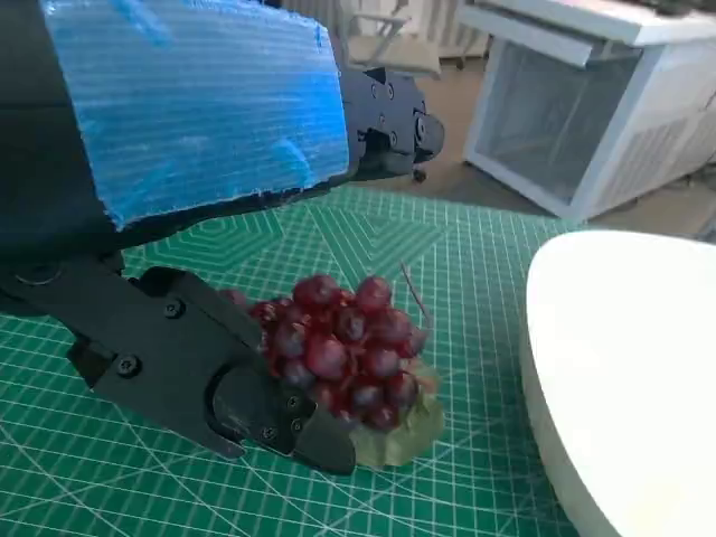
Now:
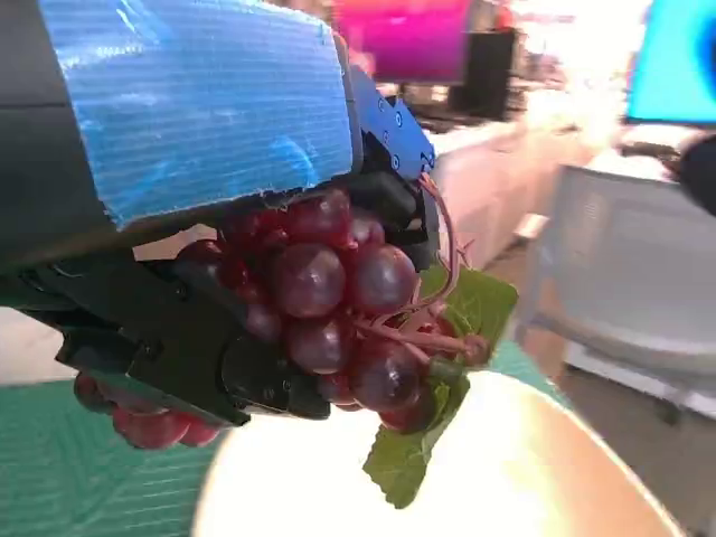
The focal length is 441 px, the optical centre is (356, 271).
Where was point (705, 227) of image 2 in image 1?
out of view
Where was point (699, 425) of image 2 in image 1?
out of view
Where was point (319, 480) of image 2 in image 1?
[588, 318]
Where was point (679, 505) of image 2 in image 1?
out of view
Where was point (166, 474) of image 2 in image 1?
[425, 277]
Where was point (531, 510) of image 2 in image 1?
out of view
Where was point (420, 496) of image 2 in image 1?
[686, 362]
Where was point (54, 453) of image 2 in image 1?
[324, 235]
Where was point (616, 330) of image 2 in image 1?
out of view
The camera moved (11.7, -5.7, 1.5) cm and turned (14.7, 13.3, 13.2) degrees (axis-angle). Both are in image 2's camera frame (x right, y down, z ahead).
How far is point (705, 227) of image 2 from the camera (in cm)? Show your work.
Same point in image 1: out of view, so can't triangulate
Depth ≈ 83.4 cm
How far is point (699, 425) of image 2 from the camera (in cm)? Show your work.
Same point in image 1: out of view, so can't triangulate
Depth ≈ 141.1 cm
